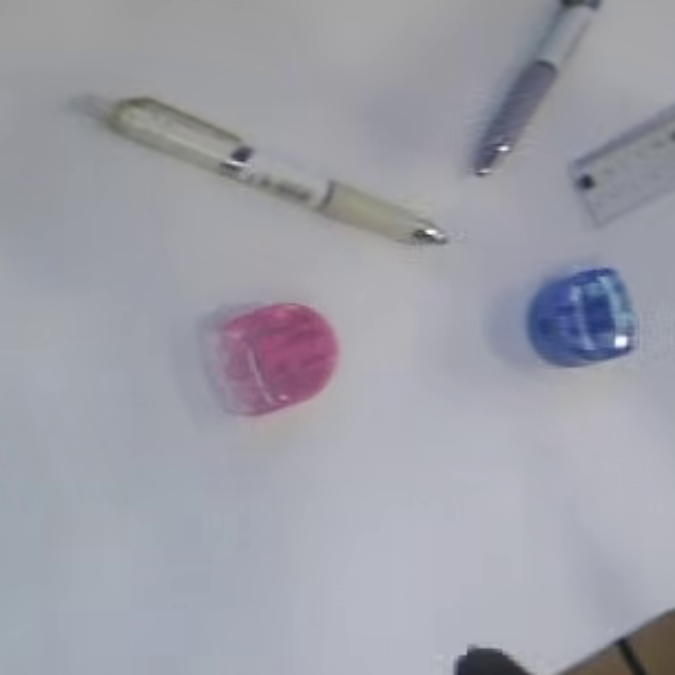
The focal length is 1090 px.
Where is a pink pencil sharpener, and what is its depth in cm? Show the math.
Location: (275, 355)
Endpoints: (215, 375), (334, 341)
Apparent size = √((334 - 215)² + (375 - 341)²) = 124 px
True size ≈ 4.4 cm
Depth = focal length × true size / apparent size = 1090 × 4.4 / 124 = 38.7 cm
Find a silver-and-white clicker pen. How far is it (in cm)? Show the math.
Location: (156, 125)
Endpoints: (104, 104), (445, 240)
Apparent size = √((445 - 104)² + (240 - 104)²) = 367 px
True size ≈ 14.0 cm
Depth = focal length × true size / apparent size = 1090 × 14.0 / 367 = 41.6 cm
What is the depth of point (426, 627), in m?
0.411
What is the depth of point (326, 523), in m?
0.401
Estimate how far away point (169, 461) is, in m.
0.383
